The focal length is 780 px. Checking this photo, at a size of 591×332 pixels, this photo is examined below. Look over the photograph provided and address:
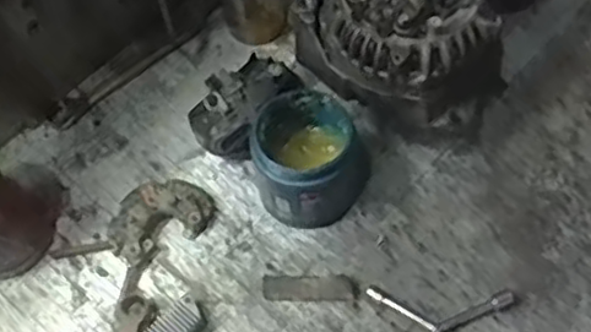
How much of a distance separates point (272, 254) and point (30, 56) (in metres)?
0.300

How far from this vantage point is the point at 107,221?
745mm

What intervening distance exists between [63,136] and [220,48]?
19.0cm

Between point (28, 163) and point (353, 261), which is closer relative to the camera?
point (353, 261)

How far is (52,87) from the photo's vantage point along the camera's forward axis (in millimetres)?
794

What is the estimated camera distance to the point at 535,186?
0.740 meters

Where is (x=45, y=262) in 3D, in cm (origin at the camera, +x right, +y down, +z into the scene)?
(-23.2, 9.0, 72.7)

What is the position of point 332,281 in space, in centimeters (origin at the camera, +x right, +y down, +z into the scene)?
(3.3, 10.3, 69.6)

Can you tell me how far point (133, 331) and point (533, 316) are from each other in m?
0.345

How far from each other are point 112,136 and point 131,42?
119 mm

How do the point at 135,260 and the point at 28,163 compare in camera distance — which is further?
the point at 28,163

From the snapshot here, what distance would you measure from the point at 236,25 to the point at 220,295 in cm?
29.7

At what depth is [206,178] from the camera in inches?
30.06

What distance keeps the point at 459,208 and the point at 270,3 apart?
30.7cm

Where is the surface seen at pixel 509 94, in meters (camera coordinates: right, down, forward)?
(0.223, -0.074, 0.805)

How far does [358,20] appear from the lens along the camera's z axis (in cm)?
65.2

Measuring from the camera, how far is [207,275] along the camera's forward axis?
71.1cm

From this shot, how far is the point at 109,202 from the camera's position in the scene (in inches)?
29.75

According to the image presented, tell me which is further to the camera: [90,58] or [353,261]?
[90,58]

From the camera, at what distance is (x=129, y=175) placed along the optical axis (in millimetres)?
768

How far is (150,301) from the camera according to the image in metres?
0.693
